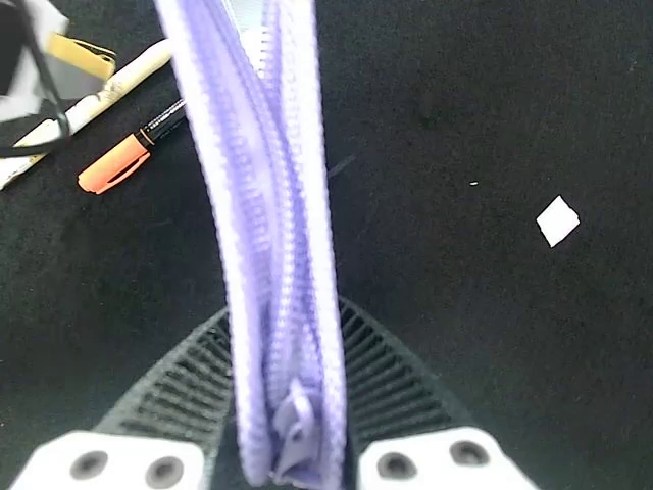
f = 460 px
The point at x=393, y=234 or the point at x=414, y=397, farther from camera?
the point at x=393, y=234
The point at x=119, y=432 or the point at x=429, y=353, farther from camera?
the point at x=429, y=353
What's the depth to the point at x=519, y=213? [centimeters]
27.4 cm
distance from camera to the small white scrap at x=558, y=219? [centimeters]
27.5 cm
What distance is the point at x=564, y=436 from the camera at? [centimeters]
28.0 cm
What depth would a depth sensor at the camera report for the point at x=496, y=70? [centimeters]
27.0 cm
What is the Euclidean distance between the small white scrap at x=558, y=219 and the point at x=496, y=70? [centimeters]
9.5 cm
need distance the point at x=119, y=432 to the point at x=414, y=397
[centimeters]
5.5 cm
